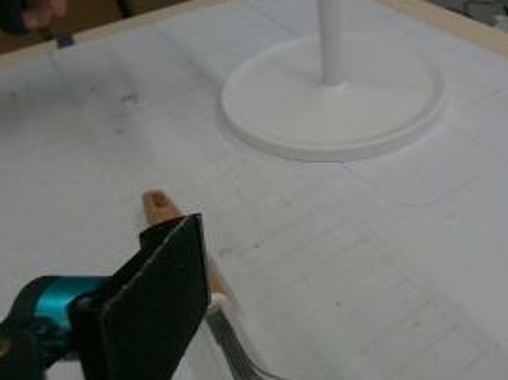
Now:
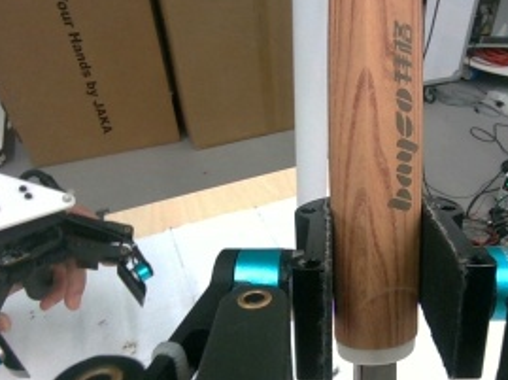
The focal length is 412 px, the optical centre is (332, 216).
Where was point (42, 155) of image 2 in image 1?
out of view
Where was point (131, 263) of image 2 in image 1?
out of view
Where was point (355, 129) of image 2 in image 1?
out of view
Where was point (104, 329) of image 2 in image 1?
[98, 93]
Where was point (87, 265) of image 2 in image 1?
out of view
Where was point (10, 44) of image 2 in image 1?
out of view
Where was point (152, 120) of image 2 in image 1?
hidden
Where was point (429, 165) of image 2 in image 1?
hidden
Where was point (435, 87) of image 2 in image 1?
out of view
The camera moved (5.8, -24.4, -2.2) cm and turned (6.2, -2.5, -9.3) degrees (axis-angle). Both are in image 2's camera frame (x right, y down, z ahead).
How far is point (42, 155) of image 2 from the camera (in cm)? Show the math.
In image 1: out of view, so can't triangulate
Estimated depth ≈ 174.6 cm
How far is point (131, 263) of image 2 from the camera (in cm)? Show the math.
In image 1: out of view, so can't triangulate
Estimated depth ≈ 36.3 cm
